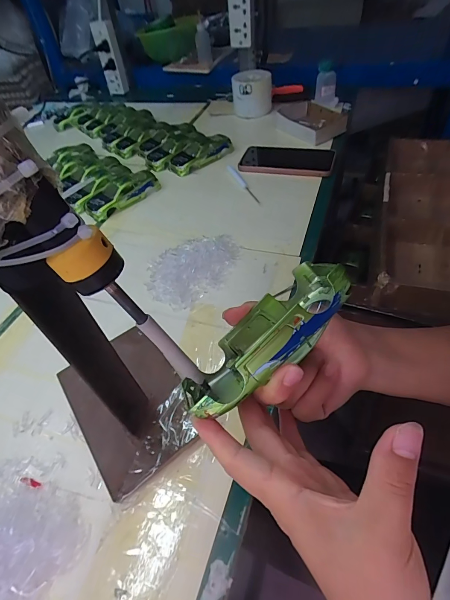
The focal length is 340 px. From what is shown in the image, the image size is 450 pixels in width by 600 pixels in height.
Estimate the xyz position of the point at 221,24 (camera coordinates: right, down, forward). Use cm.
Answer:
(-0.8, -73.0, 90.3)

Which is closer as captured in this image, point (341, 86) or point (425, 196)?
point (425, 196)

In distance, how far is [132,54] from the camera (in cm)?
91.7

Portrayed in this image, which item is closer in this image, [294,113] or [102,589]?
[102,589]

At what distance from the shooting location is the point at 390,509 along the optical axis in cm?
14.4

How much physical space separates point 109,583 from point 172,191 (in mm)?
502

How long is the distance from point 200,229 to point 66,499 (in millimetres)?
356

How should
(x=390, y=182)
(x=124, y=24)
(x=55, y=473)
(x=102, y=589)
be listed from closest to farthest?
(x=102, y=589), (x=55, y=473), (x=390, y=182), (x=124, y=24)

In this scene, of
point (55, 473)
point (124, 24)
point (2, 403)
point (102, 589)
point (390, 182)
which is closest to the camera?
point (102, 589)

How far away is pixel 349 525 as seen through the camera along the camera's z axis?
15.2 centimetres

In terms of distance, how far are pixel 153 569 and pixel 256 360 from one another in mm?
181

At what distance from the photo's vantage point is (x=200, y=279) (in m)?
0.43

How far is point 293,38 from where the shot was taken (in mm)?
683

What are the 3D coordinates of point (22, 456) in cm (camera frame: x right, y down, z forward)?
(-18.5, 14.3, 31.1)

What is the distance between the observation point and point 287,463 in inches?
7.45

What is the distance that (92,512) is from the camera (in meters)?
0.28

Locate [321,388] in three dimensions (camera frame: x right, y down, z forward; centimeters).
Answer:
(6.4, 5.9, 22.7)

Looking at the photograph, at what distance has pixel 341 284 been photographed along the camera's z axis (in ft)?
0.68

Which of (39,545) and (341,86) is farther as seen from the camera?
(341,86)

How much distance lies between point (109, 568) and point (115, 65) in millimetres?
995

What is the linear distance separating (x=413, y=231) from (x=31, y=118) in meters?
0.88

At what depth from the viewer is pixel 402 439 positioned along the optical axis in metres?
0.15

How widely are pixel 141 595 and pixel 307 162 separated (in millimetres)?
612
